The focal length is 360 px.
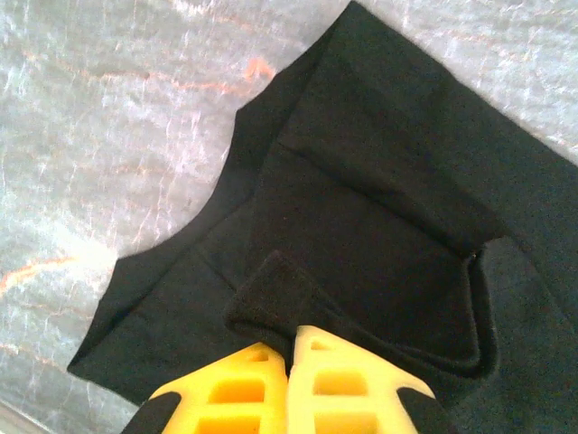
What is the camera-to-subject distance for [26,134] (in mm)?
225

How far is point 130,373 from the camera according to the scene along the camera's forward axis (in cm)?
22.7

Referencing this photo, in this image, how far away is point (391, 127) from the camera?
0.703 ft

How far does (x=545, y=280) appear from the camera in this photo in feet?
0.690

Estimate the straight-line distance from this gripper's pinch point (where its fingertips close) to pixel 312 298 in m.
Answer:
0.015

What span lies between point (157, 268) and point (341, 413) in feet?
0.620

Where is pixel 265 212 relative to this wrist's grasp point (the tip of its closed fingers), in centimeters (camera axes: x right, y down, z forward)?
(-1.3, -3.8, 12.4)

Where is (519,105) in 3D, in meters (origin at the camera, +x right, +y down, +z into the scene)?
(0.141, -0.067, 0.210)

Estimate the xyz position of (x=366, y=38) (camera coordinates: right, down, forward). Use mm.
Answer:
(49, -108, 213)

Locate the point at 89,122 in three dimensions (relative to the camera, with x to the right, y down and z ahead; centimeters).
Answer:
(-12.3, -6.0, 22.2)

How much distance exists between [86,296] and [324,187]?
0.168 metres

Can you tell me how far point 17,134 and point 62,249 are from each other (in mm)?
79

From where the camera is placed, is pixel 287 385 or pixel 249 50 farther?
pixel 249 50

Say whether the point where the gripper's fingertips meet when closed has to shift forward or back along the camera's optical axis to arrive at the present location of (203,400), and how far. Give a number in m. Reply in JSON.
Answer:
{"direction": "back", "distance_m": 0.031}

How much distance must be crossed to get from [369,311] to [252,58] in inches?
6.66

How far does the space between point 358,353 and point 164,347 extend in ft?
0.601

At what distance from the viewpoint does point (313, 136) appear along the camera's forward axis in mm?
214

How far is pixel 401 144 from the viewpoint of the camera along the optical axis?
8.45 inches

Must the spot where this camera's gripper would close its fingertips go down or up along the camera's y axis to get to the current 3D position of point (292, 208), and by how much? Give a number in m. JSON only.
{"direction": "up", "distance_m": 0.041}

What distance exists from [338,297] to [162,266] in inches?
4.39

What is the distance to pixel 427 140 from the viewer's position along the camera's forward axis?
0.213 metres

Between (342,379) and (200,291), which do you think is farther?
(200,291)

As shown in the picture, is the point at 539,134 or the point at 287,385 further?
the point at 539,134

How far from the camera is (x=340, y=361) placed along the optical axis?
7.4 centimetres

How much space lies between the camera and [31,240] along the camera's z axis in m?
0.228
